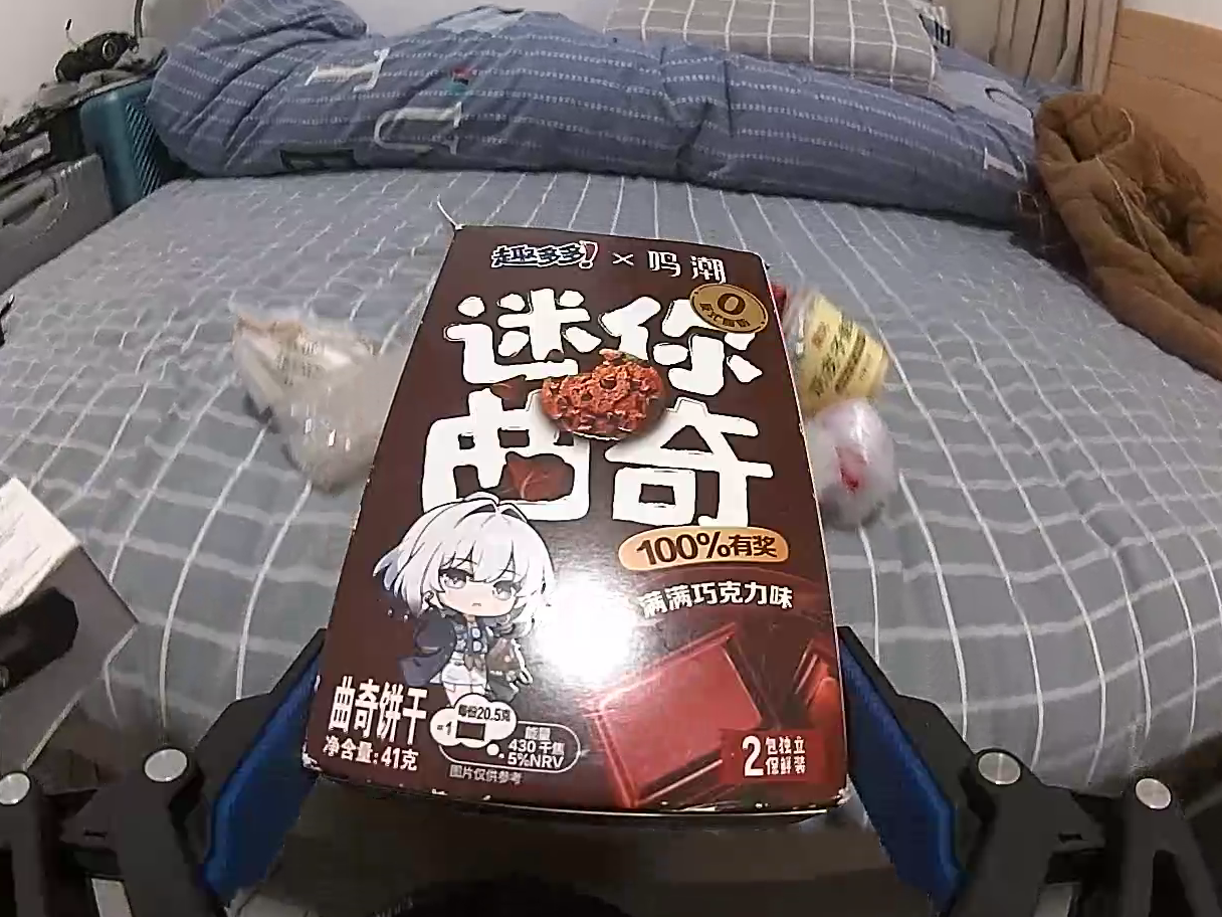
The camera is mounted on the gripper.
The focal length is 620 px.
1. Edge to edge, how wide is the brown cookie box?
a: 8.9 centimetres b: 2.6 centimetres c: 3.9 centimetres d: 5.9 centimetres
a
